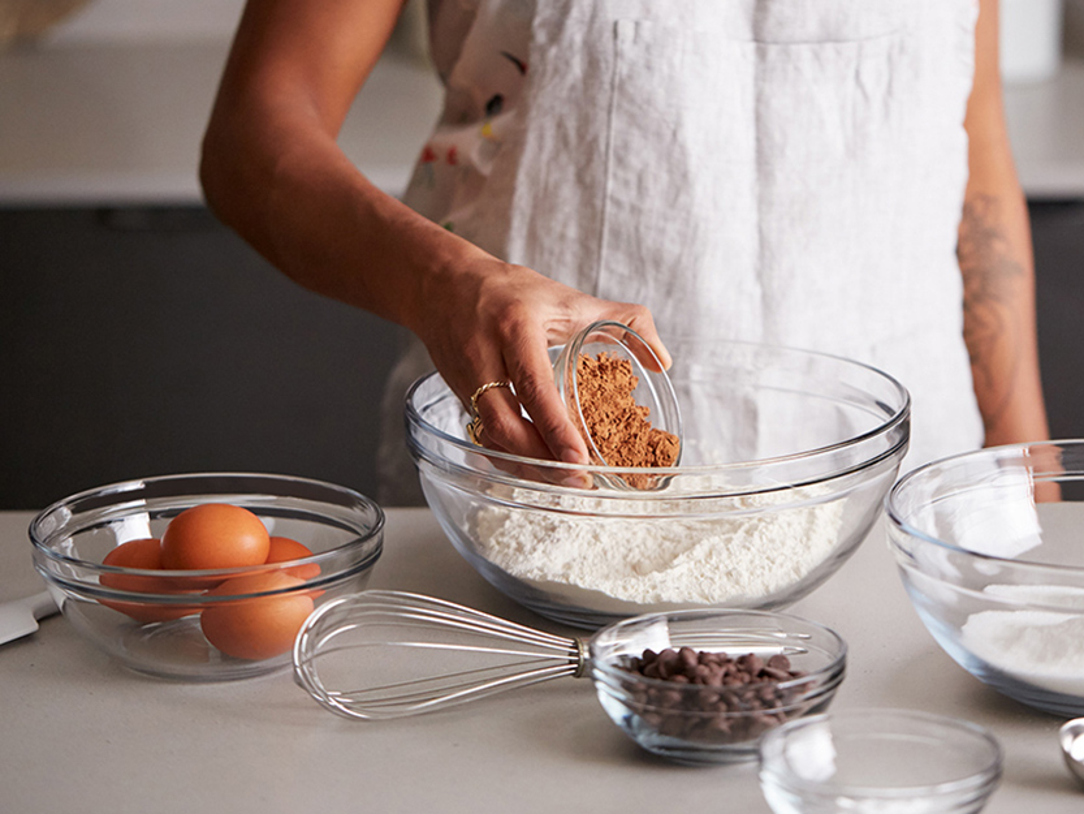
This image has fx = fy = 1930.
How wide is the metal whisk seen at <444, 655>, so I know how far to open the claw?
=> ~54 mm
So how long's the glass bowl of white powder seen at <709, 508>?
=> ~243 mm
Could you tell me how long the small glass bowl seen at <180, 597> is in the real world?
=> ~171 mm
